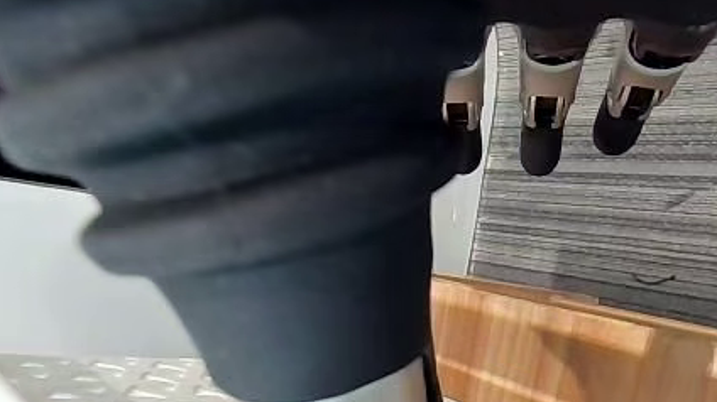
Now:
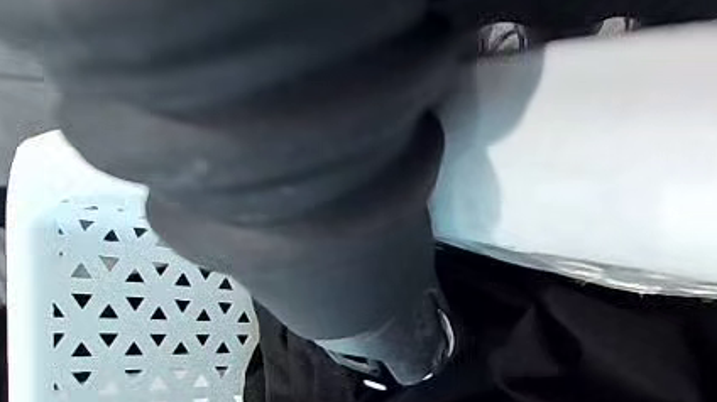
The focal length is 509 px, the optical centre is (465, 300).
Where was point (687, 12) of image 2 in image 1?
on the gripper
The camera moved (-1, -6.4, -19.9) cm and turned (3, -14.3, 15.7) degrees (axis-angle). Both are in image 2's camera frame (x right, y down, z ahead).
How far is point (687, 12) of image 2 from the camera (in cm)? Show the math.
Same point in image 1: it moves with the camera, so can't triangulate
Depth by eye ≈ 7.7 cm
